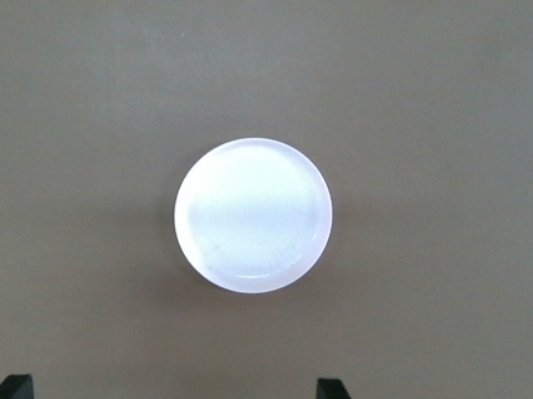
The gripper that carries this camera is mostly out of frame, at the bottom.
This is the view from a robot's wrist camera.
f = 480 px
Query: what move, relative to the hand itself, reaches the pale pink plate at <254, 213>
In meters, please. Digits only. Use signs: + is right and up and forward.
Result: (0.067, 0.013, 0.419)
